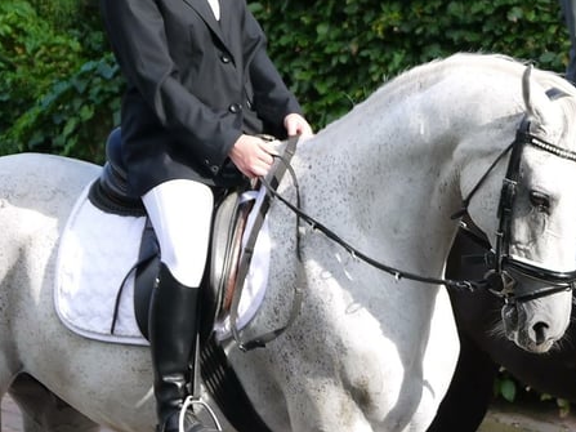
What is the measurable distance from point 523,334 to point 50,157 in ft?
8.30

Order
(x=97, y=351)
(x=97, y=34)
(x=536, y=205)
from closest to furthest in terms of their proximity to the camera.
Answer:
(x=536, y=205)
(x=97, y=351)
(x=97, y=34)

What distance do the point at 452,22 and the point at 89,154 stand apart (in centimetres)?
430

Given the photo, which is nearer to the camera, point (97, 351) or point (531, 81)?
point (531, 81)

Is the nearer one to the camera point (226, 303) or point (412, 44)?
point (226, 303)

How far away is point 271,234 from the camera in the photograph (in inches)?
298

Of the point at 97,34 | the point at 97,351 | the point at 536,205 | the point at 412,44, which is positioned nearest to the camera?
the point at 536,205

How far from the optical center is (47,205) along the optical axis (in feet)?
27.9

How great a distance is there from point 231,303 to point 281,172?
0.41m

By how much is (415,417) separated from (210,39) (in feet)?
4.56

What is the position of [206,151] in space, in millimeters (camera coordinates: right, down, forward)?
(-227, -180, 7540)

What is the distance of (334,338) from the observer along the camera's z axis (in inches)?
284

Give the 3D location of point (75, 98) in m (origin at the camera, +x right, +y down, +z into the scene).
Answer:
(-1.40, -0.77, 17.75)

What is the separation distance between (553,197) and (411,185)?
706mm

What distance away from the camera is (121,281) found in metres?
8.03

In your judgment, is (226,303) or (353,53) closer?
(226,303)

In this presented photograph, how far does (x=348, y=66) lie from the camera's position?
14.9 meters

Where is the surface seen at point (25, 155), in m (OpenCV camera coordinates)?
(-0.89, -0.20, 9.11)

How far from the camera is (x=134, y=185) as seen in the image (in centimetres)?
785

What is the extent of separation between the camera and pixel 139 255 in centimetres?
800

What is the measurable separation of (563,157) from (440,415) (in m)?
3.77

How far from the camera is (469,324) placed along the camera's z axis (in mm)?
9987

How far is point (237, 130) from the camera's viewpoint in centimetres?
757
